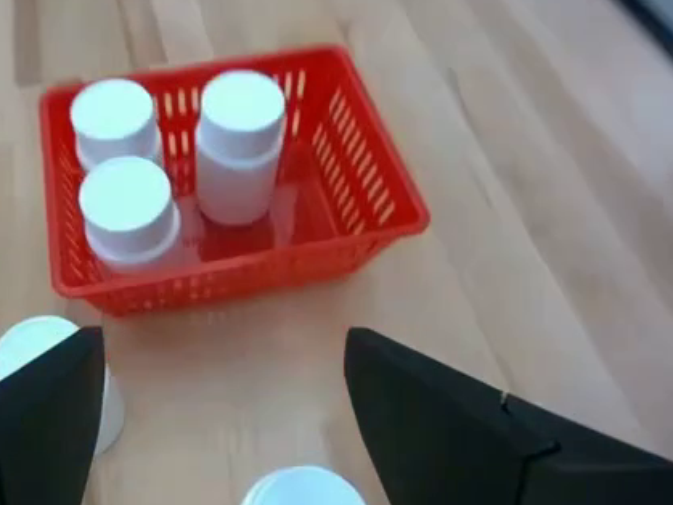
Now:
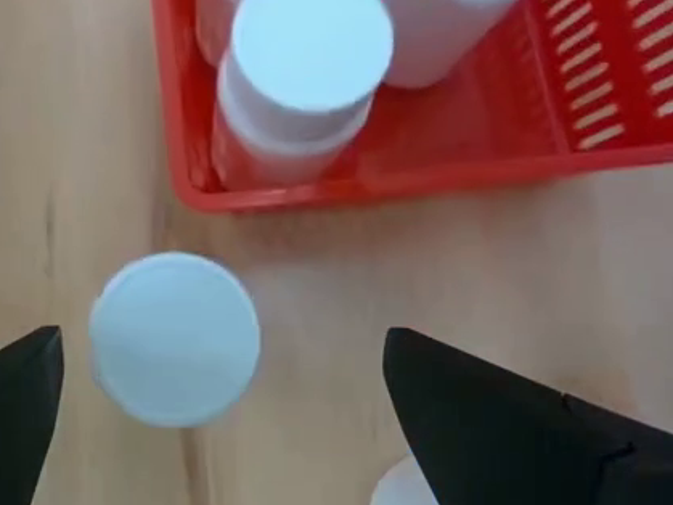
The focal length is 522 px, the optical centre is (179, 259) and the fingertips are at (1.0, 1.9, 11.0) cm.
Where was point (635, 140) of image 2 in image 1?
[369, 229]
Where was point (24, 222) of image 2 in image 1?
out of view
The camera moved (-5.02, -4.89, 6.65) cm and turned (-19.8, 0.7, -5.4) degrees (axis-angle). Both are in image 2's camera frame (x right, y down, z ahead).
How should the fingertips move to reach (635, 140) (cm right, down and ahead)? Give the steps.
Same point in image 1: (369, 229)
Lens distortion: small
Corrected for the turn = (369, 229) rotated by (19.8, -0.7, 5.4) degrees = (387, 57)
Shift in x = 387 - 635 = -248 px
Pixels from centre = 387 - 179 = 208 px
Depth = (focal length · move right - pixels from centre · move ahead) / shift = (522 · (-5.02) - 208 · 6.65) / (-248) = (-2620.44 - 1383.2) / (-248) = -4003.64 / (-248) = 16.1 cm
Right of the camera = (x - centre x) · depth / focal length = (635 - 179) · 16.1 / 522 = 14.1 cm
Down from the camera = (y - centre y) · depth / focal length = (140 - 259) · 16.1 / 522 = -3.7 cm
Offset = (right, down, depth) - fingertips = (14.1, -3.7, 16.1) - (1.0, 1.9, 11.0) = (13.1, -5.6, 5.1) cm
Between the fingers? no
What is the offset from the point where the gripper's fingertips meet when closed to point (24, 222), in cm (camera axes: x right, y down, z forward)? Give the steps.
Same point in image 1: out of view, so can't triangulate
Estimated depth ≈ 19.0 cm
Right of the camera = (x - centre x) · depth / focal length = (24 - 179) · 19.0 / 522 = -5.6 cm
Down from the camera = (y - centre y) · depth / focal length = (222 - 259) · 19.0 / 522 = -1.3 cm
Offset = (right, down, depth) - fingertips = (-5.6, -1.3, 19.0) - (1.0, 1.9, 11.0) = (-6.6, -3.2, 8.0) cm
Between the fingers? no
